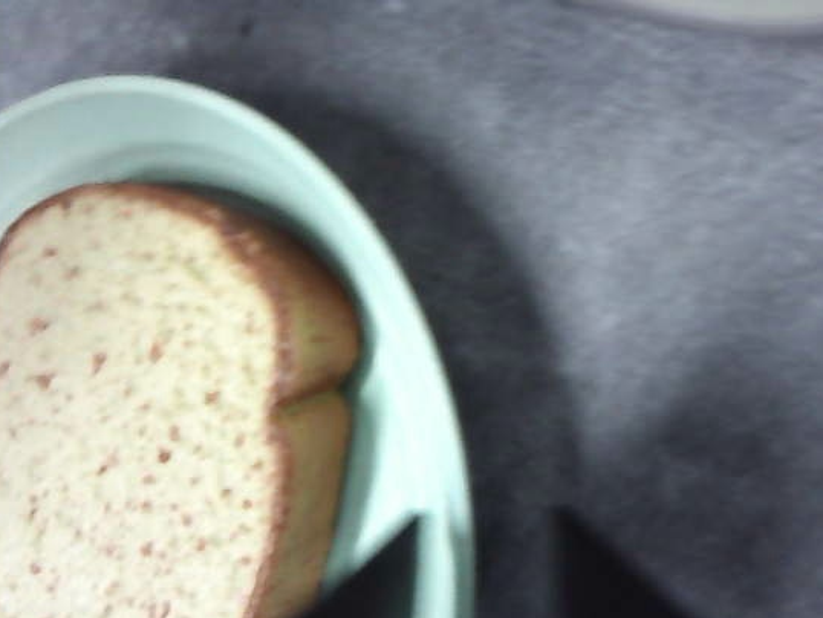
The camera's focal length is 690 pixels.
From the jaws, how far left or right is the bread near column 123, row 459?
3.1 inches left
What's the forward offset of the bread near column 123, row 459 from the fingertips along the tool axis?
1.1 inches
